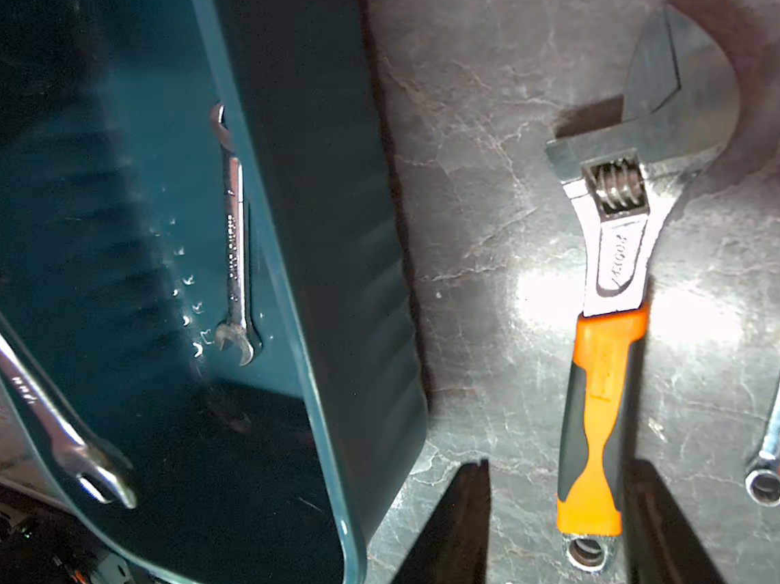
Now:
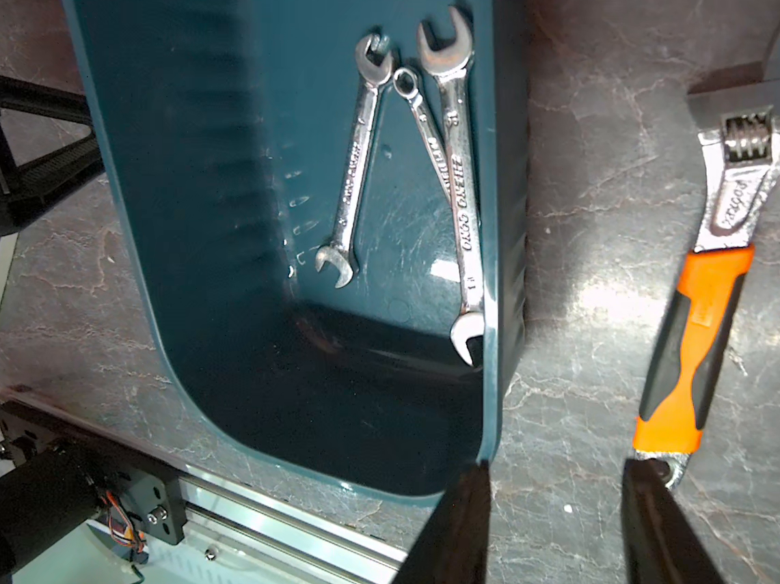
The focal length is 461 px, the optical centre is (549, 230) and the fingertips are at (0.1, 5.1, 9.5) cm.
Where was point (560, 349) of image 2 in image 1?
[473, 420]
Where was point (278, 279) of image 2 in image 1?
[184, 360]
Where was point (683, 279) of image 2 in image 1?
[576, 347]
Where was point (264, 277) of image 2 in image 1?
[168, 360]
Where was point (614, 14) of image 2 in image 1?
[464, 54]
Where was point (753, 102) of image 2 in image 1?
[615, 145]
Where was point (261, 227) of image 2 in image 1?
[156, 309]
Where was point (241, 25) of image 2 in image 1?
[100, 102]
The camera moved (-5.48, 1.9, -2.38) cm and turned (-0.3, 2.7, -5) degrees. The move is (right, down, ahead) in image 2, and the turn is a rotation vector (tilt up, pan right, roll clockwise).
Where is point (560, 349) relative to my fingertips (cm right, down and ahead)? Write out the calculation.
Match in image 1: (473, 420)
Lens distortion: small
Without the rotation = (473, 420) rotated by (0.3, -2.7, 5) degrees = (434, 411)
Parallax in x = 434 − 560 = -126 px
Pixels from centre = 434 − 549 = -115 px
Depth = (focal length × move right − pixels from centre × move ahead) ÷ parallax = (461 × (-5.48) − (-115) × (-2.38)) ÷ (-126) = (-2526.28 − 273.7) ÷ (-126) = -2799.98 ÷ (-126) = 22.2 cm
Right of the camera ≈ 0.5 cm
Down from the camera ≈ 5.3 cm
From the fingertips = (right, down, depth) − fingertips = (0.5, 5.3, 22.2) − (0.1, 5.1, 9.5) = (0.4, 0.2, 12.7) cm
Would the fingertips close on that exact spot? no
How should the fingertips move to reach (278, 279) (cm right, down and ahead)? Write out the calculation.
Match in image 1: (184, 360)
Lens distortion: small
Without the rotation = (184, 360) rotated by (0.3, -2.7, 5) degrees = (137, 328)
Parallax in x = 137 − 278 = -141 px
Pixels from centre = 137 − 549 = -412 px
Depth = (focal length × move right − pixels from centre × move ahead) ÷ parallax = (461 × (-5.48) − (-412) × (-2.38)) ÷ (-141) = (-2526.28 − 980.56) ÷ (-141) = -3506.84 ÷ (-141) = 24.9 cm
Right of the camera ≈ -14.7 cm
Down from the camera ≈ 2.4 cm
From the fingertips = (right, down, depth) − fingertips = (-14.7, 2.4, 24.9) − (0.1, 5.1, 9.5) = (-14.8, -2.7, 15.4) cm
Would the fingertips close on that exact spot? no
